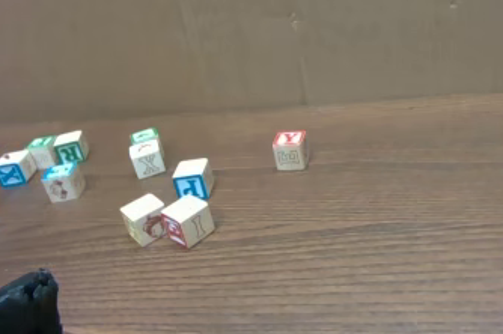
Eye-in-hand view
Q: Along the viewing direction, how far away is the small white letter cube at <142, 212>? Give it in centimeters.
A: 42.5 cm
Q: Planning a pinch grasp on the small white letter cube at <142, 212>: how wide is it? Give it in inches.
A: 1.3 in
